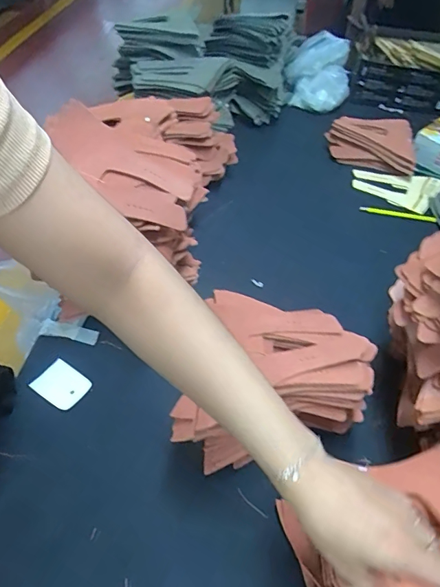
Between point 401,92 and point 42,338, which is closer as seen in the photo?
point 42,338

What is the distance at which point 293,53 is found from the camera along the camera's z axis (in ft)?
3.394

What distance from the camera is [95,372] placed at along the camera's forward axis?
59.1cm

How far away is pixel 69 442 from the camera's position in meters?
0.535

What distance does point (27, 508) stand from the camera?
0.484 metres

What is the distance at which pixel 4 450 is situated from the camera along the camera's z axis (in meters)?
0.518

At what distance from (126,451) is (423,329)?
373 millimetres

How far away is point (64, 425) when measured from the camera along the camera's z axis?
0.550 metres

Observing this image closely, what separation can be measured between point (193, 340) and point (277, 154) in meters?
0.847

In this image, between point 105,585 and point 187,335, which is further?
point 105,585

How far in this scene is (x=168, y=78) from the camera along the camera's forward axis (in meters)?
0.916

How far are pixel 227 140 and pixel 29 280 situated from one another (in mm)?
458

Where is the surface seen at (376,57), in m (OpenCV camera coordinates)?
(0.392, -0.591, 1.066)

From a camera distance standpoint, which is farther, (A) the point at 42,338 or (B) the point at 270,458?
(A) the point at 42,338

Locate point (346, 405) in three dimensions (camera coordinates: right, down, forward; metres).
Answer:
(0.140, 0.124, 0.470)

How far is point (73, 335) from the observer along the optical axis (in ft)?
2.087

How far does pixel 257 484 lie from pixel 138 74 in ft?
2.818

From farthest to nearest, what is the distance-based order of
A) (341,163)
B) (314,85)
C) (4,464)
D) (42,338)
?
(314,85) > (341,163) > (42,338) > (4,464)

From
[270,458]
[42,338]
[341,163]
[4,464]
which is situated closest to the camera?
[270,458]

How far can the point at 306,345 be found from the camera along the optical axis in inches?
19.08

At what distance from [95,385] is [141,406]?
7.5 cm

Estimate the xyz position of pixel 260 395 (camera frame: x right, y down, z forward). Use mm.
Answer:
(31, 78, 326)

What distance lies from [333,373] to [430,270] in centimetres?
14.6
